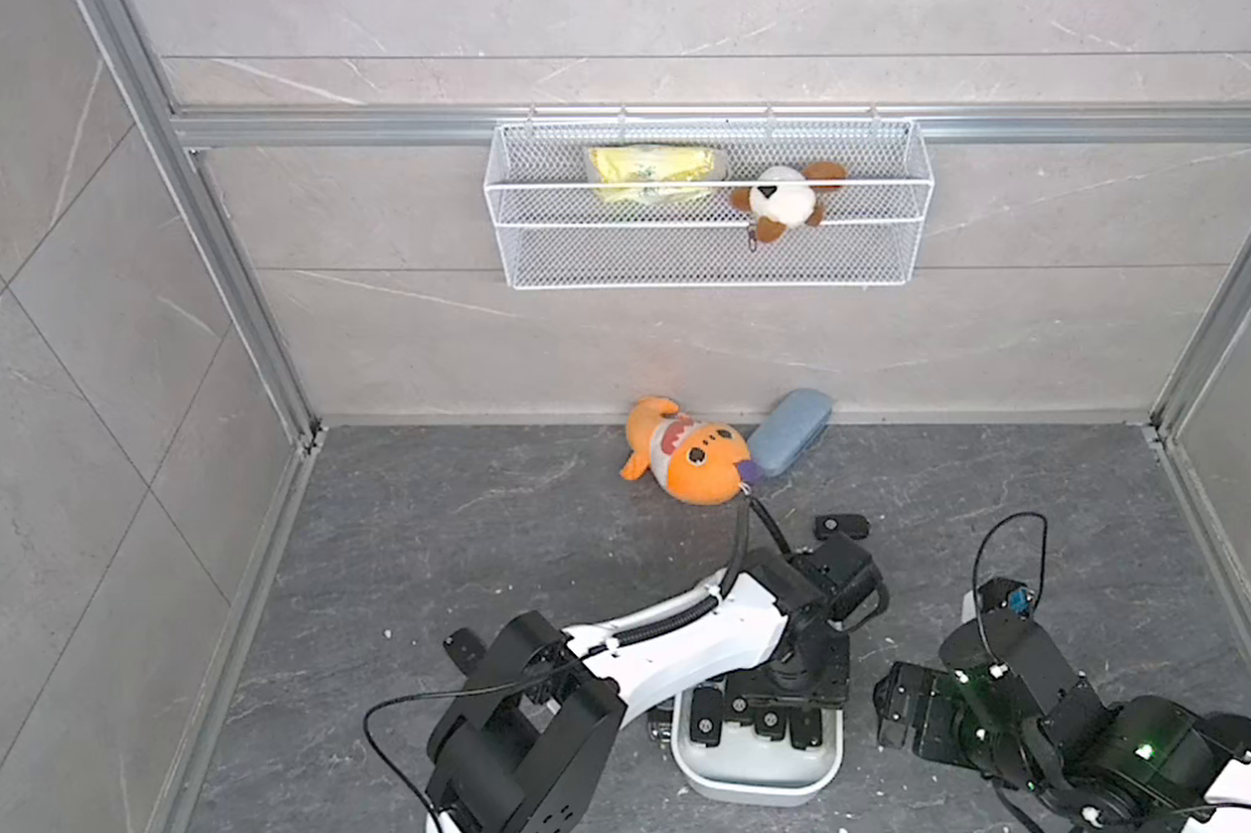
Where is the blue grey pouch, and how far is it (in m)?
(793, 419), 1.201 m
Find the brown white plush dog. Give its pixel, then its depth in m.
(782, 197), 0.872 m
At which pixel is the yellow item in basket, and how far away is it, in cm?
(620, 173), 85.5 cm
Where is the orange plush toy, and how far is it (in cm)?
(702, 463), 107.2 cm
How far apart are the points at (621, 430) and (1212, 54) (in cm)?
76.4
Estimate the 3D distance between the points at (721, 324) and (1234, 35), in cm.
60.7
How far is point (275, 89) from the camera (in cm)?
92.2
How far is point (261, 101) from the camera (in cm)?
93.3
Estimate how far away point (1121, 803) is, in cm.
51.6
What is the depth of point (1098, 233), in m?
1.05
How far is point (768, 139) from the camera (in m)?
0.93
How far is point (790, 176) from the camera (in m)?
0.88
